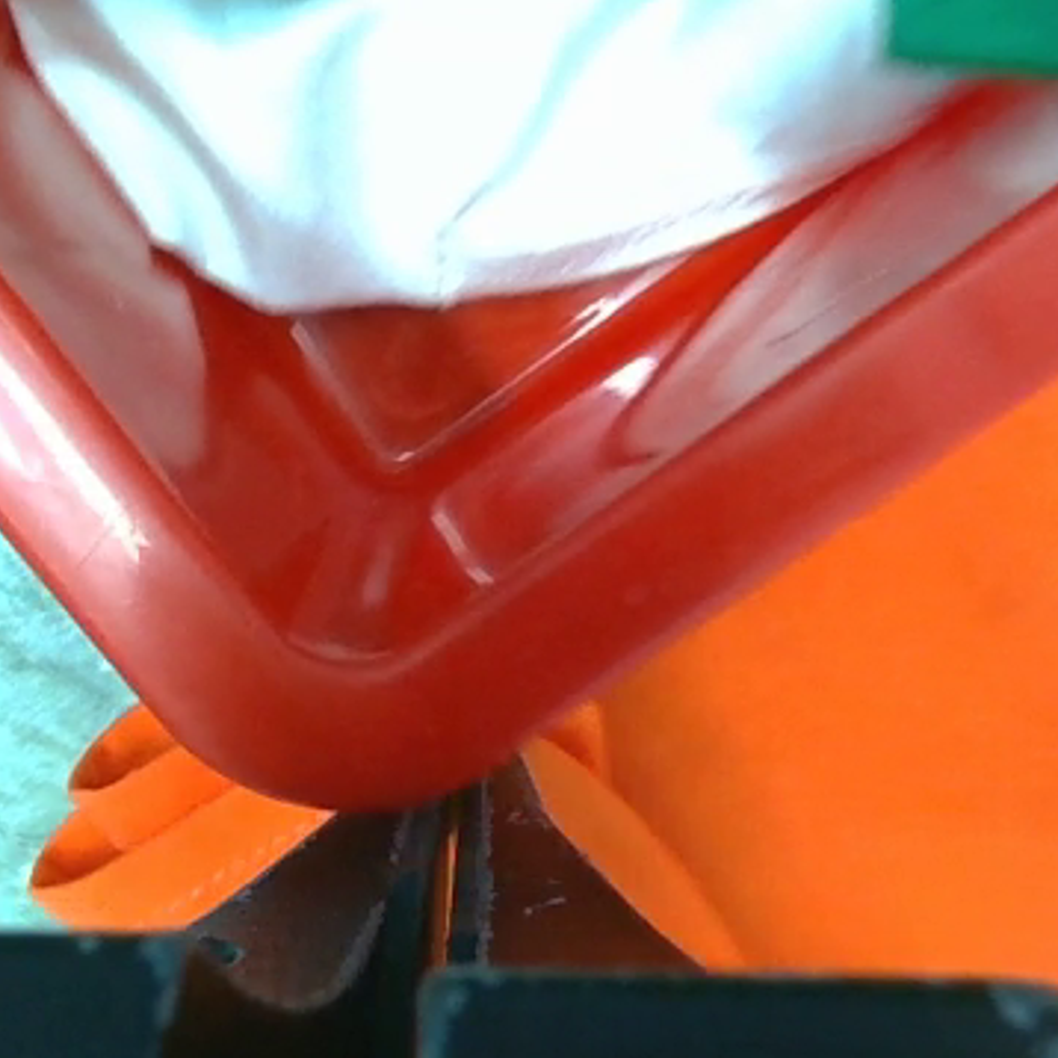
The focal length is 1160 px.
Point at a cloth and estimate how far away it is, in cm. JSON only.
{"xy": [527, 113], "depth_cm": 14.0}
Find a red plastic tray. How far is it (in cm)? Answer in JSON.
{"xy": [362, 539], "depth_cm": 14.2}
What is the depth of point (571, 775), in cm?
16.6
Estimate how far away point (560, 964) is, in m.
0.07
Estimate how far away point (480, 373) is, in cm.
16.4
